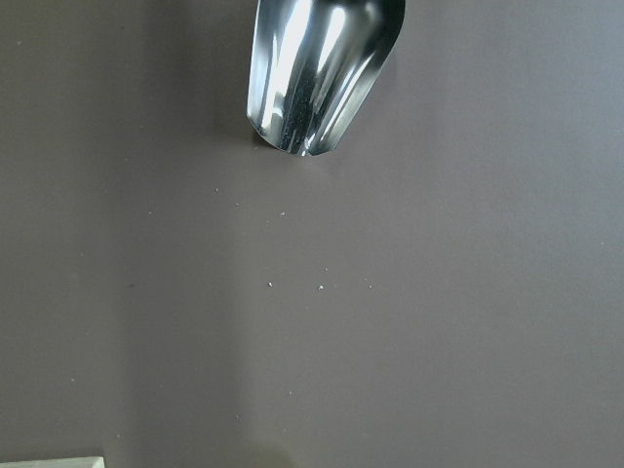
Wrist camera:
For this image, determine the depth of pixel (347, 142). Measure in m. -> 0.339 meters.
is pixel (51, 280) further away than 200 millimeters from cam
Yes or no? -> Yes.
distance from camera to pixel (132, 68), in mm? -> 334 millimeters.
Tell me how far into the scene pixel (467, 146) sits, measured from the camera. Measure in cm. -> 34.0 centimeters.
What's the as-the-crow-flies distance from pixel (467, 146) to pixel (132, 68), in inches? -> 10.1 inches.
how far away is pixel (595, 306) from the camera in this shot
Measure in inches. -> 13.8 inches.
